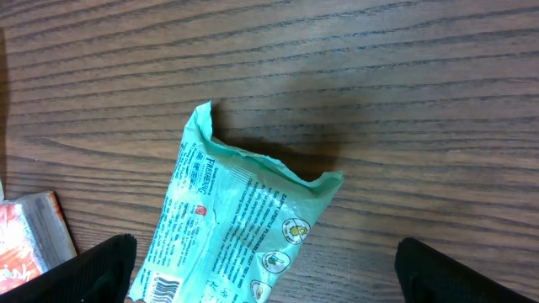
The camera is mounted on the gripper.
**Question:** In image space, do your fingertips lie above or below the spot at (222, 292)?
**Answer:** Above.

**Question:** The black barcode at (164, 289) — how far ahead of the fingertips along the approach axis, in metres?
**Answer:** Roughly 0.030 m.

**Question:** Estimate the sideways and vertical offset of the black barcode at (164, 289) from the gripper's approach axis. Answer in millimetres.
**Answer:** 56 mm left, 59 mm down.

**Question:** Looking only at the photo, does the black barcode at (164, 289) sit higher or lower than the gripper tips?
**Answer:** Lower.

